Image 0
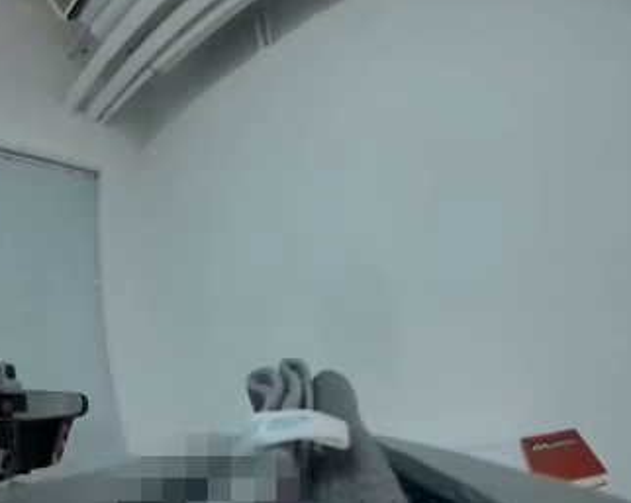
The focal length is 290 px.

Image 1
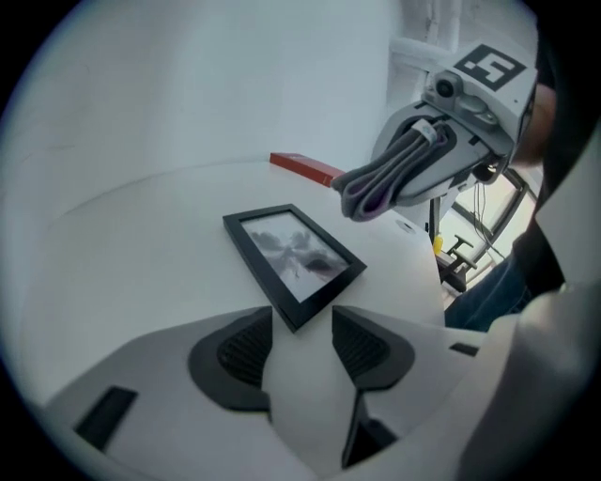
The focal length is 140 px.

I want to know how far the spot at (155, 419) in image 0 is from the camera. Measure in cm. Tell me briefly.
141.2 centimeters or so.
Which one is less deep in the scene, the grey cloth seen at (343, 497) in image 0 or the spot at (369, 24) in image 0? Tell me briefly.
The grey cloth seen at (343, 497) in image 0.
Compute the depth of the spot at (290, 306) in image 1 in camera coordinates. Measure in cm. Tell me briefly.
Somewhere near 10.5 centimeters.
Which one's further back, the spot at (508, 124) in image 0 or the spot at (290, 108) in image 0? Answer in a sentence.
The spot at (290, 108) in image 0, it's more distant.
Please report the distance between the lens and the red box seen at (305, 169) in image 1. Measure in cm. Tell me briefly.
41.7 centimeters or so.
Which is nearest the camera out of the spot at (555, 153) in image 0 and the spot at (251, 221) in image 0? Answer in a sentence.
The spot at (555, 153) in image 0 is the nearer one.
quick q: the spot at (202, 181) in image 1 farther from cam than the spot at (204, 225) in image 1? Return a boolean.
True
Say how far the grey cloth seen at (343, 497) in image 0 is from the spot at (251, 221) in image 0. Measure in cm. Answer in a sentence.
My estimate is 125.2 centimeters.
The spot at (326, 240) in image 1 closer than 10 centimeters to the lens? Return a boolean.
False
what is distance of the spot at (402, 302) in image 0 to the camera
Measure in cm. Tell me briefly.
About 91.8 centimeters.
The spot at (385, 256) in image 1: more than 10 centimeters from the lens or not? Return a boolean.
True
